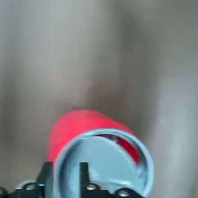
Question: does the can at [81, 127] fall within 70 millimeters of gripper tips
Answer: No.

